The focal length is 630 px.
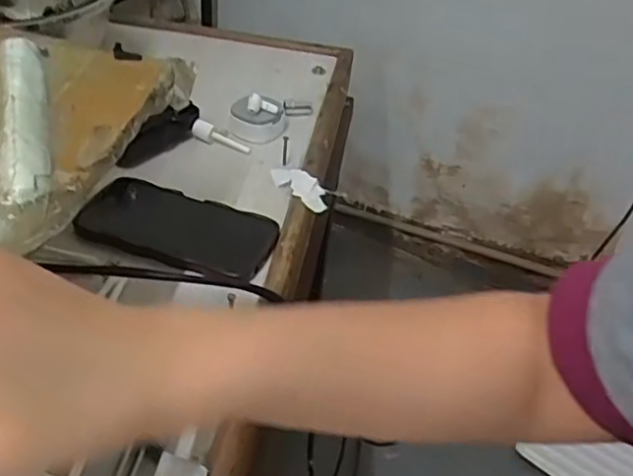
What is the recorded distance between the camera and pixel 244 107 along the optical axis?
26.34 inches

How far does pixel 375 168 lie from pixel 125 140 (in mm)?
1256

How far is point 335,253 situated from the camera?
1772 mm

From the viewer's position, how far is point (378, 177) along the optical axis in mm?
1653

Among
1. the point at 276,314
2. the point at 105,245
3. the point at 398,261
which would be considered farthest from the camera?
the point at 398,261

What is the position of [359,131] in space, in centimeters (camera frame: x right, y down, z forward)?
(10.6, -26.4, 155.0)

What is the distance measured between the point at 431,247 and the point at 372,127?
0.369 m

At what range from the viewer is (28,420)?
0.186 meters

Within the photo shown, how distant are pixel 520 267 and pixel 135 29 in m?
1.091

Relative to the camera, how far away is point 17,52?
0.423 m

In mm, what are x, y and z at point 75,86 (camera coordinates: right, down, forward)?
(-164, -103, 427)

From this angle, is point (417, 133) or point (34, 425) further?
point (417, 133)

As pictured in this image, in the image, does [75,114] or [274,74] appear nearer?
[75,114]

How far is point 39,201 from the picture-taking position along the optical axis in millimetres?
330

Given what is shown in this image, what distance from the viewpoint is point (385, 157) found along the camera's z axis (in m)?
1.582

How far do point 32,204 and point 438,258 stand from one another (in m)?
1.419

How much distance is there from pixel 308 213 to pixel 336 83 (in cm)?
28.8

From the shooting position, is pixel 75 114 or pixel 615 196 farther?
pixel 615 196

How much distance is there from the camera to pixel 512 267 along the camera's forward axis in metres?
1.583

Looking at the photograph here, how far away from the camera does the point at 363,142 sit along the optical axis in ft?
5.145

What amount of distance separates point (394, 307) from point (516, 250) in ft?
4.362

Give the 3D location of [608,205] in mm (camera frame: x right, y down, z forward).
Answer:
(644, -73, 1381)

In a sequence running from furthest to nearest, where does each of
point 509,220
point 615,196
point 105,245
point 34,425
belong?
point 509,220 > point 615,196 > point 105,245 > point 34,425
